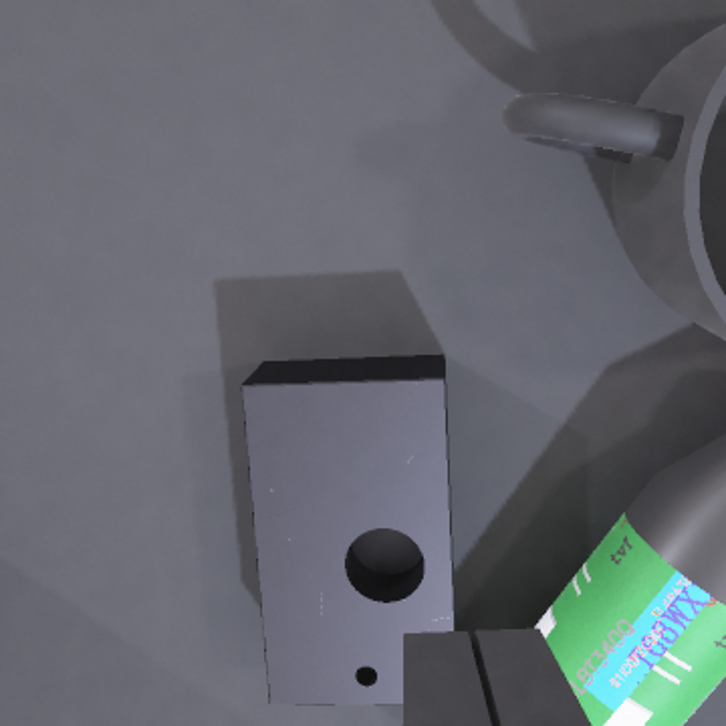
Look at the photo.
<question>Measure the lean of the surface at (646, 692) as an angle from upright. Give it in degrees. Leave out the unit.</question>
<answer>90</answer>
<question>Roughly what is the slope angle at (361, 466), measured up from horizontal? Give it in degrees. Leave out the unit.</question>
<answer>0</answer>
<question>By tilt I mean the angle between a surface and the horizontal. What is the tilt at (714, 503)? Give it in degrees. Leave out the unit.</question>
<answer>47</answer>
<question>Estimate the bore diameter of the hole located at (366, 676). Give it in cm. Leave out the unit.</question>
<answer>0.7</answer>
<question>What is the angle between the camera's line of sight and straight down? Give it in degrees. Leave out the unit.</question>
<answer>13</answer>
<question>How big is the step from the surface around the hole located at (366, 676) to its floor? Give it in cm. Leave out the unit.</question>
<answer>0.8</answer>
